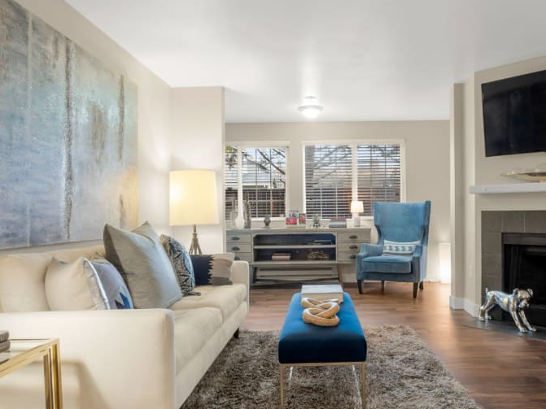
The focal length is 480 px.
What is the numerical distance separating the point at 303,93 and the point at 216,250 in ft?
6.45

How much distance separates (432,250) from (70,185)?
205 inches

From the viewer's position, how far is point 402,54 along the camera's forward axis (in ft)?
13.2

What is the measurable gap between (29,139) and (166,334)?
139 cm

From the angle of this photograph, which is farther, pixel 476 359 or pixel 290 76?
pixel 290 76

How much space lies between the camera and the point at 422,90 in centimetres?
522

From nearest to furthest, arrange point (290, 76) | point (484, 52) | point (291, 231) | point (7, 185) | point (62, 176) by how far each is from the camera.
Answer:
point (7, 185), point (62, 176), point (484, 52), point (290, 76), point (291, 231)

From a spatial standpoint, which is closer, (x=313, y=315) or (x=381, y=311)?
(x=313, y=315)

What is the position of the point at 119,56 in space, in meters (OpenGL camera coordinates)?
(-1.19, 1.17, -3.92)

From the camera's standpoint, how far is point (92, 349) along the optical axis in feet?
6.57

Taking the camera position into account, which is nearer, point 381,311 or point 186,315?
point 186,315

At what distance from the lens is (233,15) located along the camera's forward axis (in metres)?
3.25

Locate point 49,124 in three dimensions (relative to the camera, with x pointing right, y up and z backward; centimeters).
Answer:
(-125, 45, -286)

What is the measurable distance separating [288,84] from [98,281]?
3.28 meters

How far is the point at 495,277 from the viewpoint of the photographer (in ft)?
14.4

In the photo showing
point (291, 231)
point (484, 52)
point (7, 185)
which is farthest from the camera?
point (291, 231)

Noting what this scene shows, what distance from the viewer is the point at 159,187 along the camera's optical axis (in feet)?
15.6

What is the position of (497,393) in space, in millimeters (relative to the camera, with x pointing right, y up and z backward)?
(1277, -1077, -2576)

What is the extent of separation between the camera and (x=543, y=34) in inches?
138

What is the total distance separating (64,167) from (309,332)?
1782 millimetres

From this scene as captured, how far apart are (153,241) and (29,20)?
143 cm

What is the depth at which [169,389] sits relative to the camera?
2.03 m

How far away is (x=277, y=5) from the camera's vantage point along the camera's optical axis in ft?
10.0
